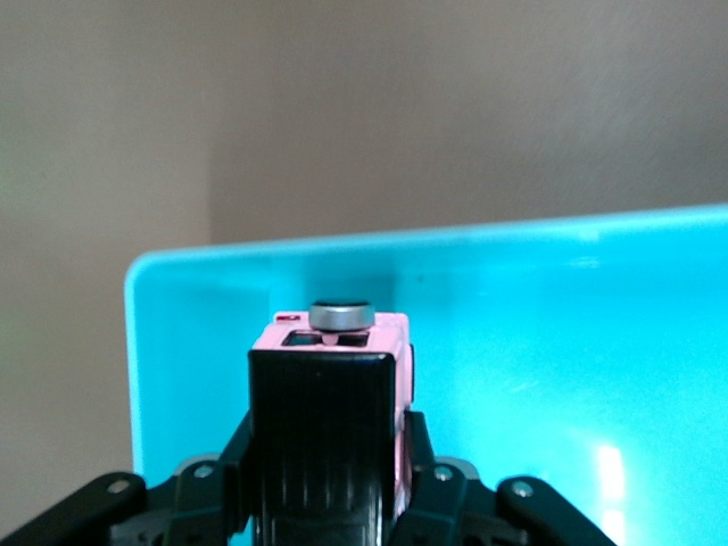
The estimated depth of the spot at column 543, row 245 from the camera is 16.9 centimetres.
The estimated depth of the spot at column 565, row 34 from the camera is 22.8 centimetres.
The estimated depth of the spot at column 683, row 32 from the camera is 21.3 centimetres.
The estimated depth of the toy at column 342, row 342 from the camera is 13.8 centimetres.
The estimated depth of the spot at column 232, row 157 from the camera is 28.1 centimetres.
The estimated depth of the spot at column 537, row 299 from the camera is 23.0 centimetres.
